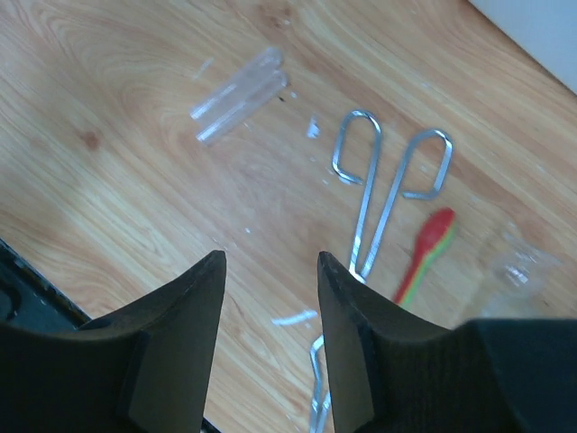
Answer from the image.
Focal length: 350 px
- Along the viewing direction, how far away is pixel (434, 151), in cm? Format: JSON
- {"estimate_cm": 23.8}
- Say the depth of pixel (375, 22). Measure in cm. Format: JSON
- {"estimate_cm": 23.8}
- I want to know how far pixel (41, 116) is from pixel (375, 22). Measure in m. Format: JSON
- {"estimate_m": 0.266}
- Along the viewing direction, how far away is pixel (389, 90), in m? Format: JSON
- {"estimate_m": 0.239}
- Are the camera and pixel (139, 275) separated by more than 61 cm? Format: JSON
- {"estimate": false}
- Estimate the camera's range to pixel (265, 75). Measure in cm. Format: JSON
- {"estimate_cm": 25.0}
